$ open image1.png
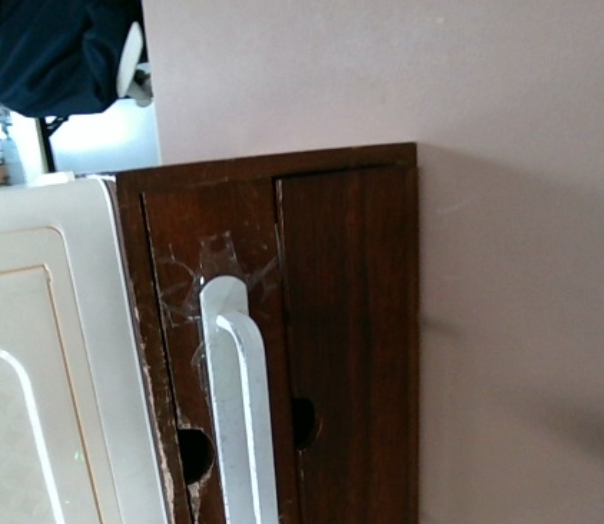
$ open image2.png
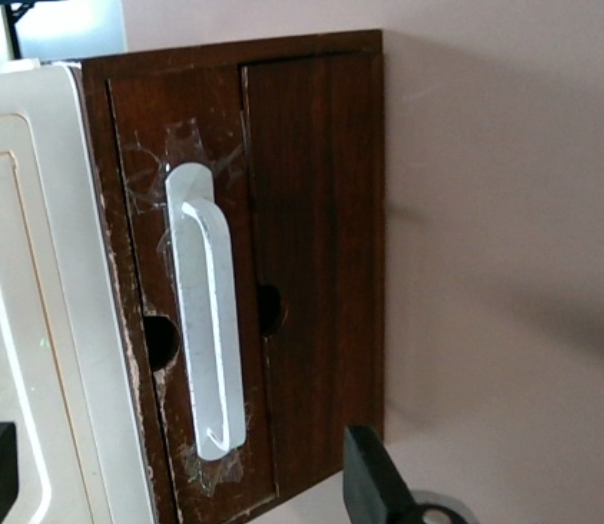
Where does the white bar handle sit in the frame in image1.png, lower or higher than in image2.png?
lower
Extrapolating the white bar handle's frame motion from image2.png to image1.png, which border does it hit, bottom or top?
bottom
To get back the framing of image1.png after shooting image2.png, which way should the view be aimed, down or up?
up
